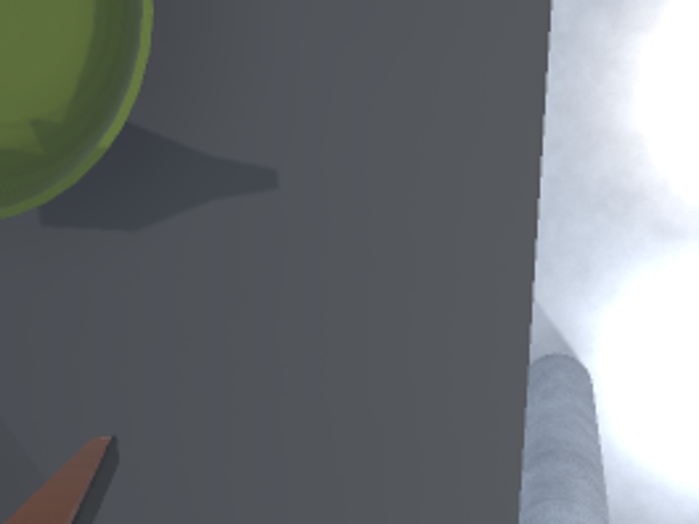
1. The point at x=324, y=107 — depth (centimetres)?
28.6 cm.
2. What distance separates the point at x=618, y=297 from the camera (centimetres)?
About 118.0 cm.
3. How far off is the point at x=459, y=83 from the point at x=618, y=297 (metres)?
Best guess: 0.962 m.
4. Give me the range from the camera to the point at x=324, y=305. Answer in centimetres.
Estimated at 30.1 cm.
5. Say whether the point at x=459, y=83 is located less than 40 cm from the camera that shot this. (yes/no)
Yes
